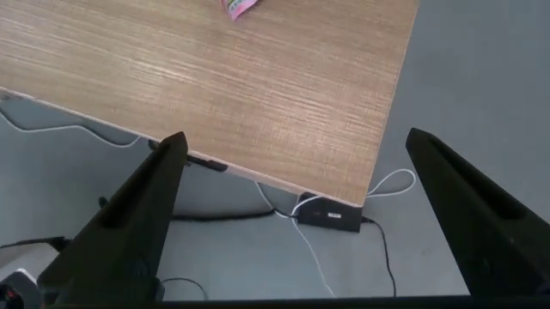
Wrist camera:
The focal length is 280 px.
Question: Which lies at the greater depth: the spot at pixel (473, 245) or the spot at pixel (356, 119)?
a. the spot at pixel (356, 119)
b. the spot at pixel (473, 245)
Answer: a

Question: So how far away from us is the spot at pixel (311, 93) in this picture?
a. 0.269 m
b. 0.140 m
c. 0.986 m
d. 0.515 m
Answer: a

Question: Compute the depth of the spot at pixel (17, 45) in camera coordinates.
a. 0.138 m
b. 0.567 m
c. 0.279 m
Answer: c

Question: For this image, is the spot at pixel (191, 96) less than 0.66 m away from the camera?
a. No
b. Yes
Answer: b

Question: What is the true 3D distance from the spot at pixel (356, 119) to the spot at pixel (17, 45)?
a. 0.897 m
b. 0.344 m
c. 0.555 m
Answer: b

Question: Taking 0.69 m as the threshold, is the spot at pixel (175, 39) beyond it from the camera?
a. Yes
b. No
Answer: b

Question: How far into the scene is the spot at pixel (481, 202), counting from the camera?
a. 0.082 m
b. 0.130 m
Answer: a

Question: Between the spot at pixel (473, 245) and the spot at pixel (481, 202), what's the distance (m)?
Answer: 0.013 m

